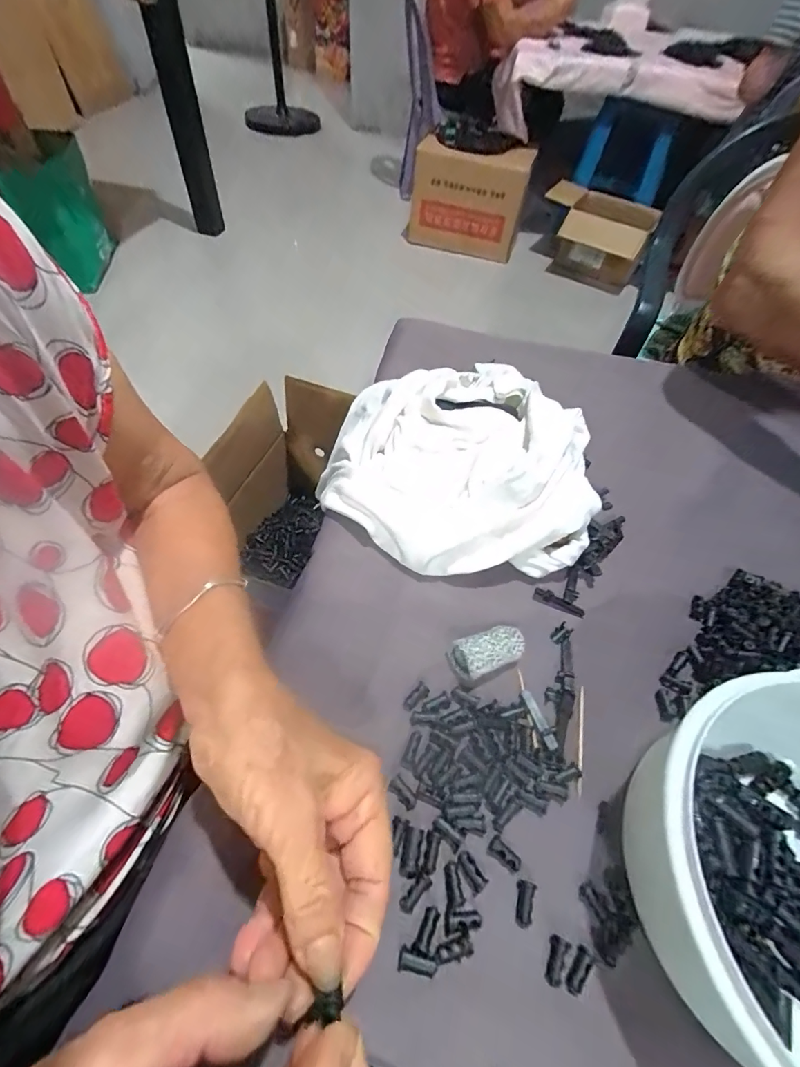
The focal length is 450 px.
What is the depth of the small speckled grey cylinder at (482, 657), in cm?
28.1
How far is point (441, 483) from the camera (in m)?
0.33
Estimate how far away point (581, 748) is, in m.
0.26
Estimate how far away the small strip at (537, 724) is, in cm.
26.2
